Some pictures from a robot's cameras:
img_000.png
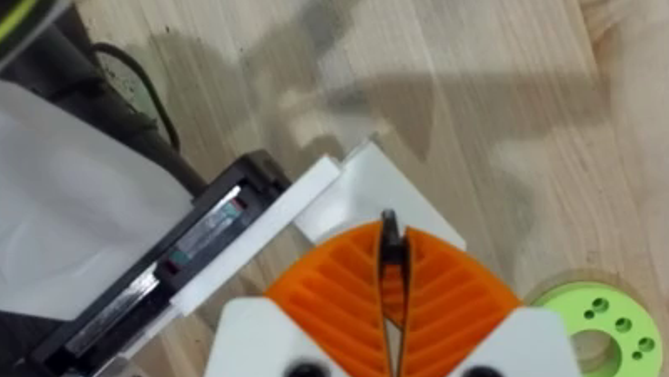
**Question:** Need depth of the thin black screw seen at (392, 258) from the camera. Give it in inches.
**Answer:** Around 7.1 inches.

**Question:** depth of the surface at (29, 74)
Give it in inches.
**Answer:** It's 8.1 inches away.

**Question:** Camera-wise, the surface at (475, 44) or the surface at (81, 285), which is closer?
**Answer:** I'd say the surface at (81, 285).

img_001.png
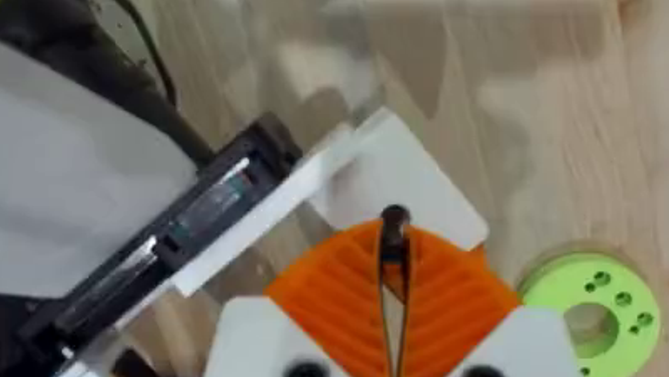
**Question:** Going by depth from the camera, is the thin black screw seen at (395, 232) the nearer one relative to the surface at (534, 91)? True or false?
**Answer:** true

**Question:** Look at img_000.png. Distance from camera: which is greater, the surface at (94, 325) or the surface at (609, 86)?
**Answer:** The surface at (609, 86) is further.

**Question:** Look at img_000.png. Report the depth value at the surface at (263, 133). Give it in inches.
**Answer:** Around 15.7 inches.

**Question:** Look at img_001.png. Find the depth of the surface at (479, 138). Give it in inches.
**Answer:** 14.6 inches, roughly.

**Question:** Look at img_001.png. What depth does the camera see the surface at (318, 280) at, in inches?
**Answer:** Roughly 6.7 inches.

